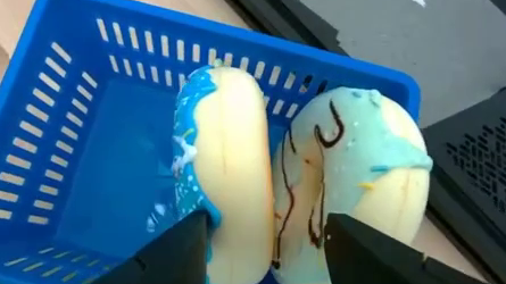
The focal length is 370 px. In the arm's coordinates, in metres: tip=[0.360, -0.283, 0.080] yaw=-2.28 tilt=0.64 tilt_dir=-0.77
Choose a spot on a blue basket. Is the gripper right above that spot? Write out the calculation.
Blue basket: pixel (64, 184)
Where the gripper would land: (264, 224)
Error right in the image ≈ -0.085 m
Error up in the image ≈ 0.026 m
Image right, in the arm's axes = (cos(yaw), sin(yaw)) = (cos(-2.28), sin(-2.28)) = (-0.651, -0.759)
Image up, in the arm's axes = (-sin(yaw), cos(yaw)) = (0.759, -0.651)
Move = error right * image right + error up * image up = -0.085 * (-0.651, -0.759) + 0.026 * (0.759, -0.651) = (0.075, 0.048) m
Target = tip + move = (0.360, -0.283) + (0.075, 0.048) = (0.435, -0.235) m
Distance to move = sqrt(0.075^2 + 0.048^2) = 0.089 m
Lined up (within 0.02 m)? 0.089 >= 0.02, so no
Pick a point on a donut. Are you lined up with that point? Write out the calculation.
Donut: pixel (221, 165)
Where the gripper would land: (264, 224)
Error right in the image ≈ -0.013 m
Error up in the image ≈ 0.015 m
Image right, in the arm's axes = (cos(yaw), sin(yaw)) = (cos(-2.28), sin(-2.28)) = (-0.651, -0.759)
Image up, in the arm's axes = (-sin(yaw), cos(yaw)) = (0.759, -0.651)
Move = error right * image right + error up * image up = -0.013 * (-0.651, -0.759) + 0.015 * (0.759, -0.651) = (0.020, 0.000) m
Target = tip + move = (0.360, -0.283) + (0.020, 0.000) = (0.380, -0.283) m
Distance to move = sqrt(0.020^2 + 0.000^2) = 0.02000 m
Lined up (within 0.02 m)? 0.02000 >= 0.02, so no
